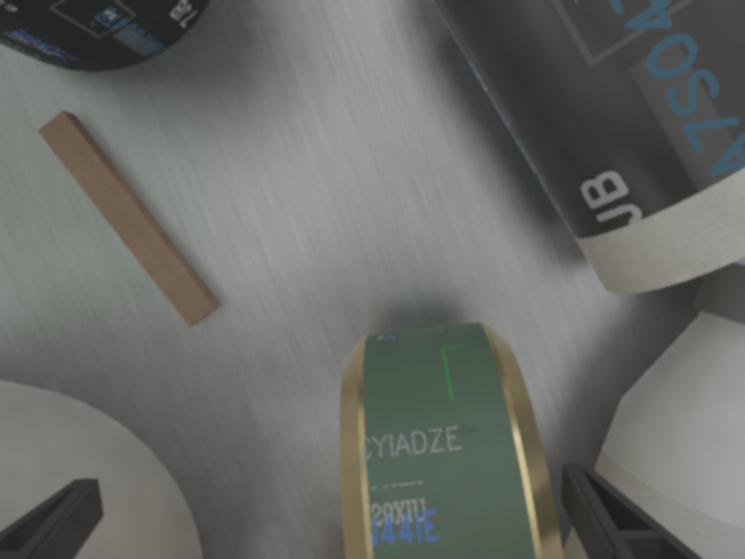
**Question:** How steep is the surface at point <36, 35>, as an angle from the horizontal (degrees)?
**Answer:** 90 deg.

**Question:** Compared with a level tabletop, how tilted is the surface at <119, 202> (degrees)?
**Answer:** 1 deg.

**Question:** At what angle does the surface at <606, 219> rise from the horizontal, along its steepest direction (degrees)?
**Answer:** 60 deg.

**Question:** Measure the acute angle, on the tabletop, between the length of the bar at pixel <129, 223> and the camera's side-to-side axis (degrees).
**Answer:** 53 deg.

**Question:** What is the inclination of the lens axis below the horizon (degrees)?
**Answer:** 84 deg.

